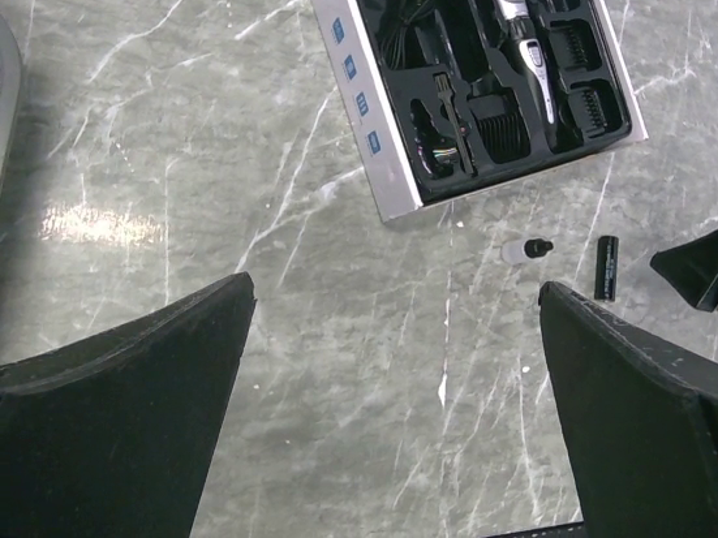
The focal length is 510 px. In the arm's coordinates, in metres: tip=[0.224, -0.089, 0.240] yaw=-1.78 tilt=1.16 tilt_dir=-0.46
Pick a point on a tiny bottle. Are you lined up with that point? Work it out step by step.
Tiny bottle: pixel (528, 250)
Spot straight below the gripper: (240, 314)
Gap right in the picture: about 0.222 m
Gap up in the picture: about 0.060 m
Picture right, in the arm's axes = (cos(yaw), sin(yaw)) = (cos(-1.78), sin(-1.78)) = (-0.208, -0.978)
Picture up, in the arm's axes = (-sin(yaw), cos(yaw)) = (0.978, -0.208)
Move = gap right * picture right + gap up * picture up = 0.222 * (-0.208, -0.978) + 0.060 * (0.978, -0.208) = (0.013, -0.230) m
Goal = tip + move = (0.224, -0.089) + (0.013, -0.230) = (0.237, -0.319) m
Length of the move = sqrt(0.013^2 + (-0.230)^2) = 0.230 m
Lined up (within 0.02 m)? 0.230 >= 0.02, so no
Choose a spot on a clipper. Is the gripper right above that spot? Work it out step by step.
Clipper: pixel (521, 29)
Spot straight below the gripper: (240, 314)
Gap right in the picture: about 0.206 m
Gap up in the picture: about 0.252 m
Picture right, in the arm's axes = (cos(yaw), sin(yaw)) = (cos(-1.78), sin(-1.78)) = (-0.208, -0.978)
Picture up, in the arm's axes = (-sin(yaw), cos(yaw)) = (0.978, -0.208)
Move = gap right * picture right + gap up * picture up = 0.206 * (-0.208, -0.978) + 0.252 * (0.978, -0.208) = (0.204, -0.254) m
Goal = tip + move = (0.224, -0.089) + (0.204, -0.254) = (0.428, -0.343) m
Length of the move = sqrt(0.204^2 + (-0.254)^2) = 0.326 m
Lined up (within 0.02 m)? 0.326 >= 0.02, so no
